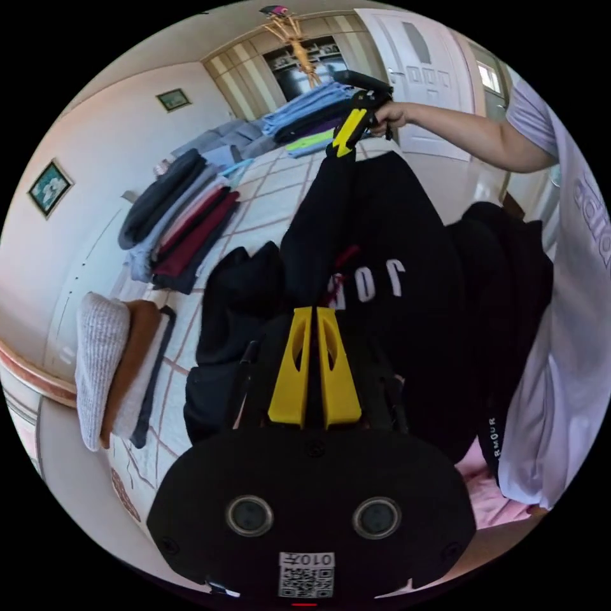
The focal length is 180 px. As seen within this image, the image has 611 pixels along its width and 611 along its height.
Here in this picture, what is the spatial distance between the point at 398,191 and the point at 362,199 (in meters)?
0.103

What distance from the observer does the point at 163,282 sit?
1.688 ft

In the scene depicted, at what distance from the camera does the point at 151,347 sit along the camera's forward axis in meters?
0.357

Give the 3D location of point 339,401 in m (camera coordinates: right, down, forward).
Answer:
(0.013, 0.036, 0.066)

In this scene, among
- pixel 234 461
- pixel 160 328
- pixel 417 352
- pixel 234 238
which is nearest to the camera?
pixel 234 461

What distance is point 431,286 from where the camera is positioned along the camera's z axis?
247 mm

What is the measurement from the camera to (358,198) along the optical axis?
1.246 ft

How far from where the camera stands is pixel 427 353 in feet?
0.695

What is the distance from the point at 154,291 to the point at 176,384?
485mm

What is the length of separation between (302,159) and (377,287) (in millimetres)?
805

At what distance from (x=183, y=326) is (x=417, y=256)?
22.38 inches

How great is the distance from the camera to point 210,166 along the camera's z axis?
1.285 ft

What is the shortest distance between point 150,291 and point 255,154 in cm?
238.0

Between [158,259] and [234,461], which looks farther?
[158,259]

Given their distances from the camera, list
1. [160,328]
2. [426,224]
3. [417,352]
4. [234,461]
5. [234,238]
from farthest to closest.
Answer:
[234,238] → [160,328] → [426,224] → [417,352] → [234,461]

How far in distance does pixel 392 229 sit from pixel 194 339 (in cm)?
50.6

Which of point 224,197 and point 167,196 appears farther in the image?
point 224,197

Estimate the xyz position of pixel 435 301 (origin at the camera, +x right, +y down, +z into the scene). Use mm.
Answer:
(200, -17, 236)

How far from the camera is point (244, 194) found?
66.8 centimetres

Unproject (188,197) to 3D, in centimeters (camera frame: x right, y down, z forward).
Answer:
(-33.6, -32.4, 37.7)

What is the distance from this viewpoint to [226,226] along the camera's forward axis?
1.829 ft

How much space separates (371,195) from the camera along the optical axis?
374 mm

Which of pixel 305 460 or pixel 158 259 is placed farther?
pixel 158 259
